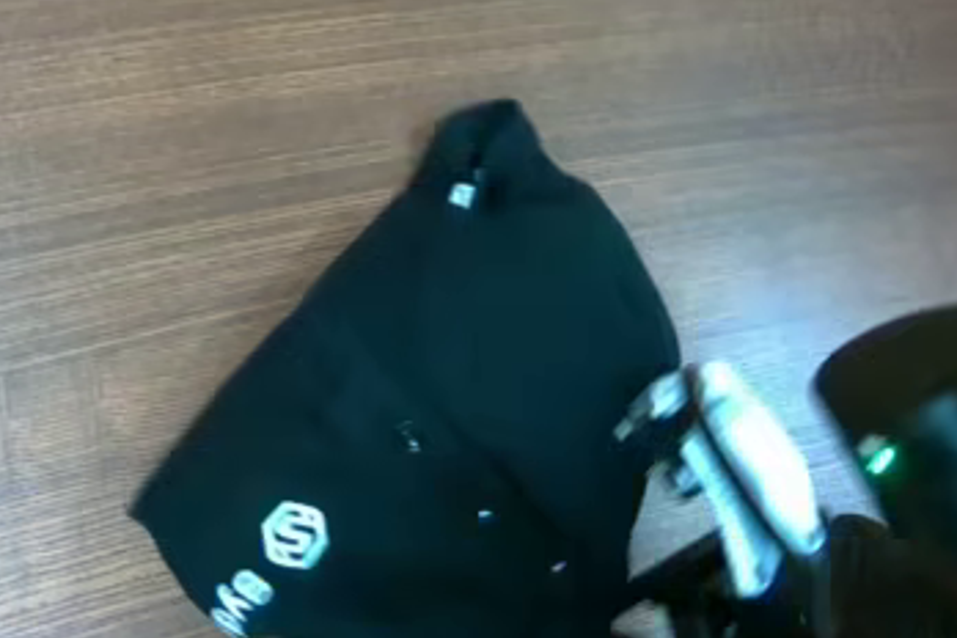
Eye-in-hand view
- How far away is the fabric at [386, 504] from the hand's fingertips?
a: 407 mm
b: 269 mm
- b
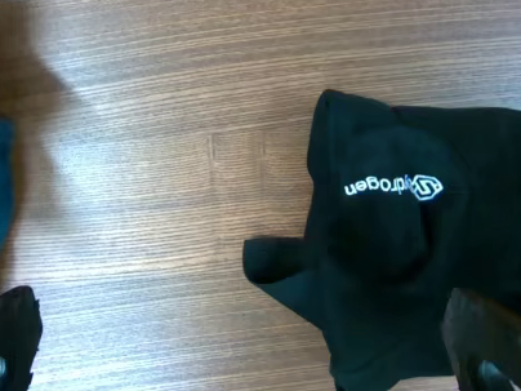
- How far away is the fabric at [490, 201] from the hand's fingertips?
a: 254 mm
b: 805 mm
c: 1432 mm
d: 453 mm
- a
